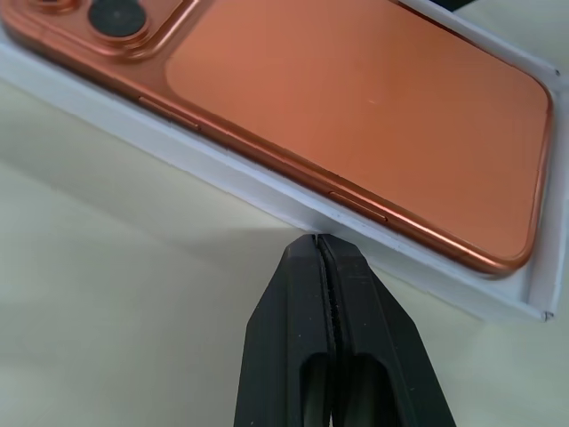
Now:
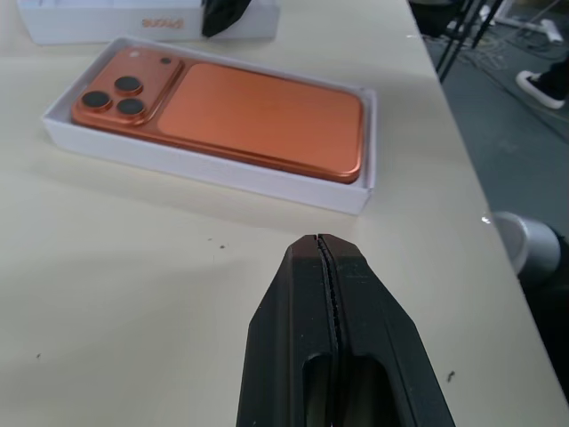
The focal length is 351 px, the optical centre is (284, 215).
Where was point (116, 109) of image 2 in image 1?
[89, 20]
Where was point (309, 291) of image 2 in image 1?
on the gripper
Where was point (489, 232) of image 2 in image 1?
out of view
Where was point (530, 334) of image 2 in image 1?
out of view
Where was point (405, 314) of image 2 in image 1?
on the gripper
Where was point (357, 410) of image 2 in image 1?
on the gripper
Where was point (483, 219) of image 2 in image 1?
out of view
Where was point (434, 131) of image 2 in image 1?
out of view
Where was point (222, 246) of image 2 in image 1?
hidden
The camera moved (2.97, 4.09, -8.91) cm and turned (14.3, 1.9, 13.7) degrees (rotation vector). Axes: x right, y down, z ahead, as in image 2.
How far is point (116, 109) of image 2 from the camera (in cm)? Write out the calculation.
Same point in image 1: (89, 20)
Lens distortion: small
Corrected for the turn = (89, 20) rotated by (-14.3, -1.9, -13.7) degrees = (62, 167)
Shift in y = 167 - 109 = 58 px
Pixels from centre = 167 - 215 = -48 px
Depth = (focal length · move down - pixels from centre · move ahead) / shift = (351 · 4.09 - (-48) · (-8.91)) / 58 = (1435.59 - 427.68) / 58 = 1007.91 / 58 = 17.4 cm
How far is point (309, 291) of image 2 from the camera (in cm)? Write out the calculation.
Same point in image 1: it moves with the camera, so can't triangulate
Estimated depth ≈ 6.7 cm
